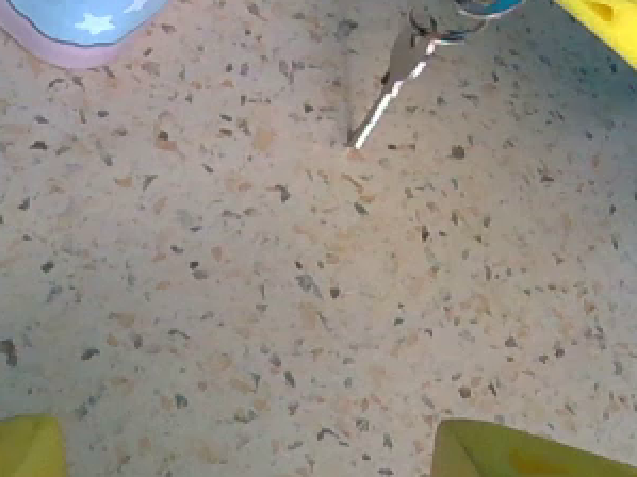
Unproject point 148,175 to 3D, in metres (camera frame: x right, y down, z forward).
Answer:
(-0.031, -0.011, 0.148)

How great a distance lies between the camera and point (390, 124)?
17.9 centimetres

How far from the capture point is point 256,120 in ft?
0.534

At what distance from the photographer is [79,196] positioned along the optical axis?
5.54 inches

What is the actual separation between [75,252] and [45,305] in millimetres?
10

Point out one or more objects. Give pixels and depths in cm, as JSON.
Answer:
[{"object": "thin key", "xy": [390, 94], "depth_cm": 16.9}]

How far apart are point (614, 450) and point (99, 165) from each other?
0.394ft

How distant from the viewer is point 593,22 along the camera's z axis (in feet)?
0.504

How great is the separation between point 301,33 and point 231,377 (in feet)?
0.245

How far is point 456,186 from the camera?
7.18 inches

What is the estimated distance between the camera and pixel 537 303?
0.603 feet

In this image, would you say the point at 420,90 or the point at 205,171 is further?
the point at 420,90

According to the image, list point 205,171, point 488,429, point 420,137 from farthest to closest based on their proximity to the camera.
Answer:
point 420,137, point 205,171, point 488,429

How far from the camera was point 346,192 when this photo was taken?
0.168 metres

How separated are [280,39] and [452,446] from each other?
0.348 ft

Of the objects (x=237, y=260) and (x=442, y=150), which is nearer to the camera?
(x=237, y=260)

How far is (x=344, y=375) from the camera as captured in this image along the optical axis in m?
0.156

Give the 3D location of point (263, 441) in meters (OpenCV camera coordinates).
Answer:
(-0.010, 0.034, 0.145)
